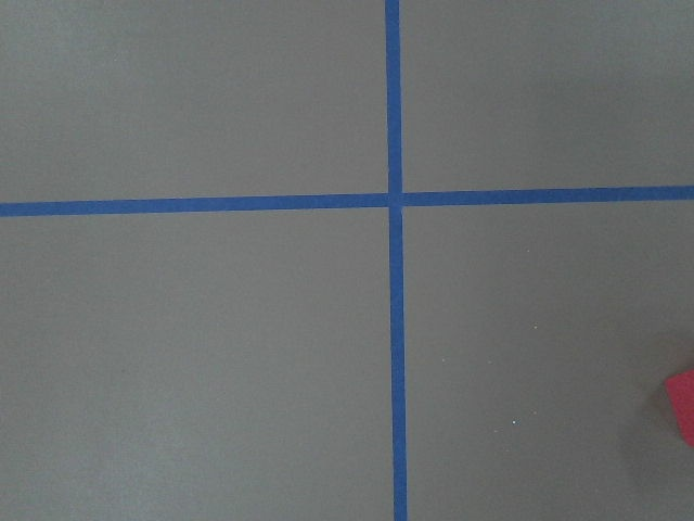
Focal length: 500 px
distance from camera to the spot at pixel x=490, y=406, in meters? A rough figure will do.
It's about 0.37 meters away.
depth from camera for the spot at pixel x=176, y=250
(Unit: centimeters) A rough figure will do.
Close to 37 centimeters.
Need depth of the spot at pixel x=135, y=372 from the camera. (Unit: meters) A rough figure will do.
0.38 meters or so.
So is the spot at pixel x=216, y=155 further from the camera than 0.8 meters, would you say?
nope
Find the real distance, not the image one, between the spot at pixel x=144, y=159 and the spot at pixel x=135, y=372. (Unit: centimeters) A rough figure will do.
Estimated: 16 centimeters.
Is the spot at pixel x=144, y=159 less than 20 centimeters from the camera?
nope
